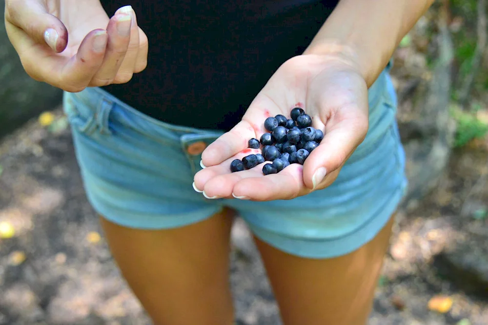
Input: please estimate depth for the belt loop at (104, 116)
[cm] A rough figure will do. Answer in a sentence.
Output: Its depth is about 89 centimeters.
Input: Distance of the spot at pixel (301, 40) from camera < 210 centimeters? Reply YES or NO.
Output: YES
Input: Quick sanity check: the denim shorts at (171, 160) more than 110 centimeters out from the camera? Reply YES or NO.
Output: NO
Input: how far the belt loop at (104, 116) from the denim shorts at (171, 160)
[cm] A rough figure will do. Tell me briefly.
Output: Around 10 centimeters.
